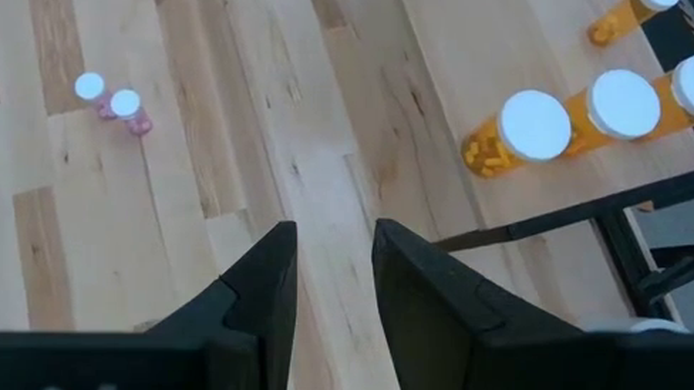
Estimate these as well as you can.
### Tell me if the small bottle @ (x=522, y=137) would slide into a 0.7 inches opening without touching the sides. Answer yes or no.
no

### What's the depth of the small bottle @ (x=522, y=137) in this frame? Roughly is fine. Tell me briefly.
Around 11 inches.

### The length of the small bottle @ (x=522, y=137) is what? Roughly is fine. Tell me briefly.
Roughly 3 inches at its longest.

